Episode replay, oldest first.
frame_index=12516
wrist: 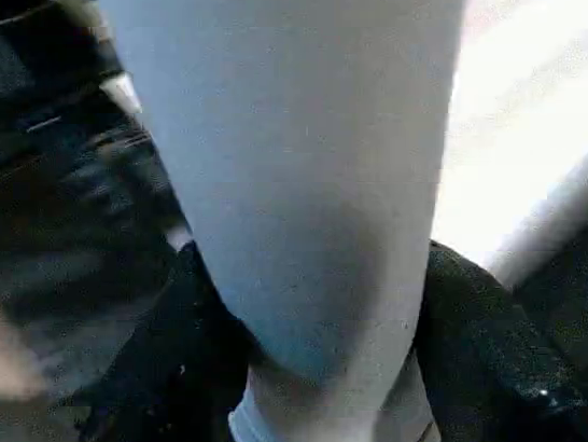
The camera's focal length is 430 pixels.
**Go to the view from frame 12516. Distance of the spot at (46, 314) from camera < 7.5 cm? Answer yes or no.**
no

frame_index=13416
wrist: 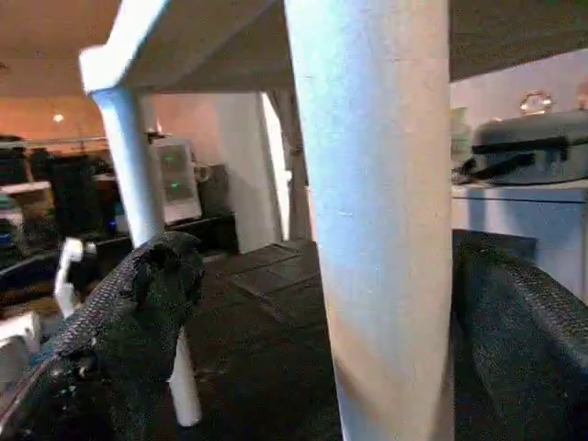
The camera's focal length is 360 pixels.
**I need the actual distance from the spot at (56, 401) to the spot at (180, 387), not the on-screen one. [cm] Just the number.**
36.8

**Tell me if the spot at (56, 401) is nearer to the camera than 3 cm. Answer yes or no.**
no

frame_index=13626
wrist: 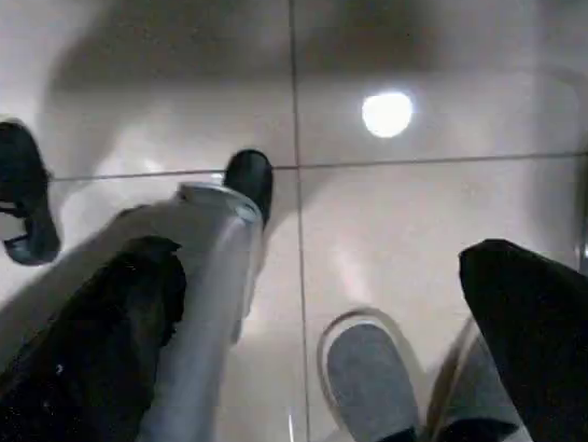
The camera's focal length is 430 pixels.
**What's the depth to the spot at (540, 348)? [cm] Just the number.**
7.5

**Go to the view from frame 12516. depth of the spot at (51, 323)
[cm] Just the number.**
16.3

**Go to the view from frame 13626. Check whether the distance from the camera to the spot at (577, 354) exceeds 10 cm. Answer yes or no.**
no

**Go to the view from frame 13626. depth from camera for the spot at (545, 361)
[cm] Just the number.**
7.4

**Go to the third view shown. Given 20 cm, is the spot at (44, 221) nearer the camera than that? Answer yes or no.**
no

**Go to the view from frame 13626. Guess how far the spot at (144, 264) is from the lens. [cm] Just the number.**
8.4

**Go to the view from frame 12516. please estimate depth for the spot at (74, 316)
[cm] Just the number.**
16.3

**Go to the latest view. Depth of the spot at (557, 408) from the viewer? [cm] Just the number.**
7.2

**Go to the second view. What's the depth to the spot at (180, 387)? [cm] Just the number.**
38.0

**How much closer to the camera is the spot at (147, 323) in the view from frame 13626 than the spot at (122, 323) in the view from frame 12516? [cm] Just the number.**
7.9

